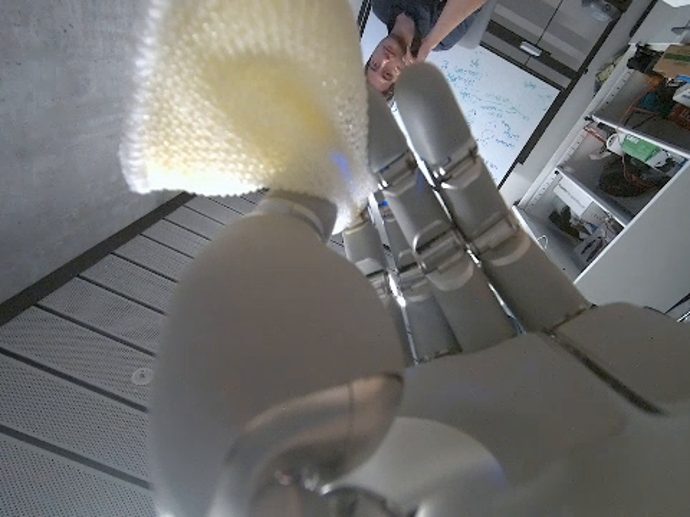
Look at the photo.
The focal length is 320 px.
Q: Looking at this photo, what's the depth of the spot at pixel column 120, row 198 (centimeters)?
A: It's roughly 171.3 centimeters from the lens.
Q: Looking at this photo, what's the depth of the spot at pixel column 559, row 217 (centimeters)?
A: Close to 205.3 centimeters.
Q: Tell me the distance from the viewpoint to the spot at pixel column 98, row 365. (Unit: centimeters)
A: The camera is 124.7 centimeters from the spot at pixel column 98, row 365.
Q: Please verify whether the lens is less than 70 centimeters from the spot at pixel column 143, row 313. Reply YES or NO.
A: NO
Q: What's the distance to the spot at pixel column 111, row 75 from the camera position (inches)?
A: It's roughly 55.2 inches from the lens.
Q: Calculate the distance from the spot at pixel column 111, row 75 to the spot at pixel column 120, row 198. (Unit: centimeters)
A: Roughly 55.6 centimeters.
